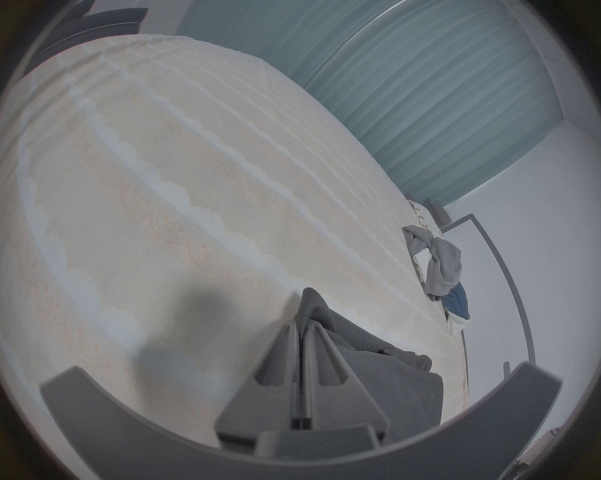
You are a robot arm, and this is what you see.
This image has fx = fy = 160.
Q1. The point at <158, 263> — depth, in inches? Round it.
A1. ~3 inches

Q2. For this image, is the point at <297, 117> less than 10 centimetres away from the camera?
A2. no

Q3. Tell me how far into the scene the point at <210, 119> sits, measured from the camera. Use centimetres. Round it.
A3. ~14 centimetres

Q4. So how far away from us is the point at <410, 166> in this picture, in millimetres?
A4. ~1179 millimetres

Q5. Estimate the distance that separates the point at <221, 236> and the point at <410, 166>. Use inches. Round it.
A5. ~64 inches

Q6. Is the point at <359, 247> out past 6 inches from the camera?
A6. yes

